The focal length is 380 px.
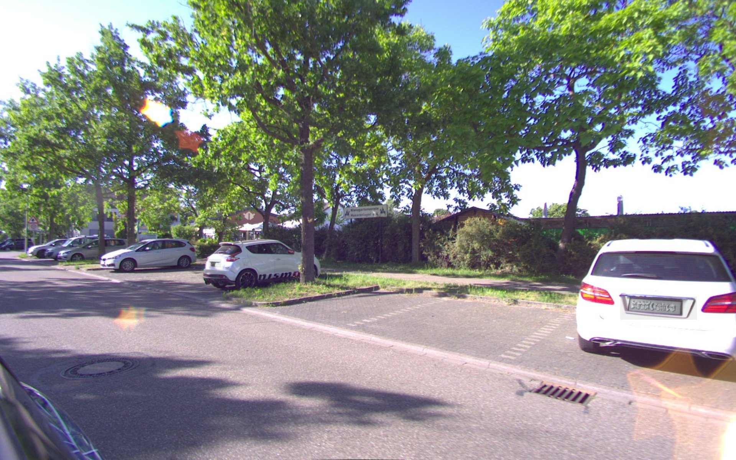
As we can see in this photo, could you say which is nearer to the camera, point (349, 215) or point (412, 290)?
point (412, 290)

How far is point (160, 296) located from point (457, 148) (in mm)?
9492

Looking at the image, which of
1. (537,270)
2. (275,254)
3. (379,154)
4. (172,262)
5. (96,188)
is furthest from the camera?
(96,188)

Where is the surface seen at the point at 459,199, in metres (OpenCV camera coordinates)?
(5.65, -1.63, 22.21)

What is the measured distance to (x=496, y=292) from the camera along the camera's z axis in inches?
400

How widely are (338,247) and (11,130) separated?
2068 centimetres

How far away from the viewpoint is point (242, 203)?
29.1m

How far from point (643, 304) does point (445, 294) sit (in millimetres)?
5819

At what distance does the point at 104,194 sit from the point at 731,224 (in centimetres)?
3357

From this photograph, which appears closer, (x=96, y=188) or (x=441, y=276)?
(x=441, y=276)

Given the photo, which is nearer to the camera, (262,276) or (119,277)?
(262,276)

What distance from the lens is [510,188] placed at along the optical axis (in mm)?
17731

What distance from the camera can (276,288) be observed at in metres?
10.9

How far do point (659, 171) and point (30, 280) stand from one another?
998 inches

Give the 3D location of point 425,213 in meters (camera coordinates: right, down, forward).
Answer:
(3.37, -0.81, 20.46)

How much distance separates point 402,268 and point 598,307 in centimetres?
998

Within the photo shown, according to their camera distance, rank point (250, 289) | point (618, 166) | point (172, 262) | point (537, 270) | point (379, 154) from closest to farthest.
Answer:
point (250, 289), point (537, 270), point (379, 154), point (618, 166), point (172, 262)

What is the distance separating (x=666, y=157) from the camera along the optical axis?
1492 centimetres

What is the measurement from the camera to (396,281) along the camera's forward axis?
1268 centimetres

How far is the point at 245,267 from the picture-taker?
11.4 m

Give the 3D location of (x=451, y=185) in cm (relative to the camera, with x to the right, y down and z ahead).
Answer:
(517, -242, 2211)

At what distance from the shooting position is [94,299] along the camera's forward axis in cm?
1036

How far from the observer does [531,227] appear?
15890 millimetres
